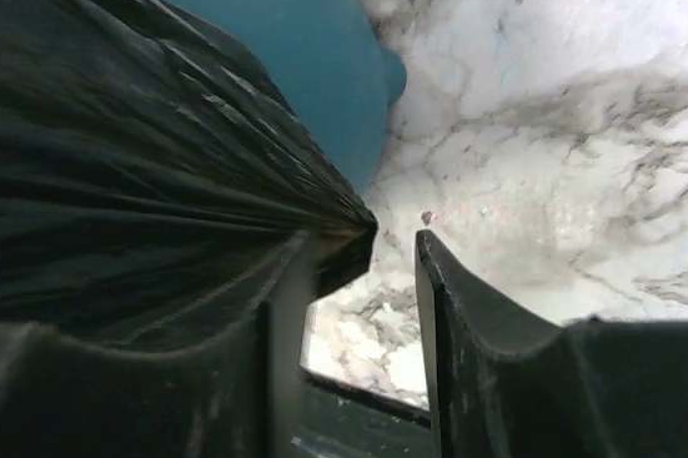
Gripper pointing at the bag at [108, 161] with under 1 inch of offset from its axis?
No.
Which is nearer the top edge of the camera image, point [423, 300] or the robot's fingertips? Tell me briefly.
The robot's fingertips are closer to the top edge than point [423, 300].
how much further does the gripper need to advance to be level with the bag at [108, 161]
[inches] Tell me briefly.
0.4 inches.
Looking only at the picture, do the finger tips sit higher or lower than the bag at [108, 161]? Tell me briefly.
The finger tips are lower in the picture.
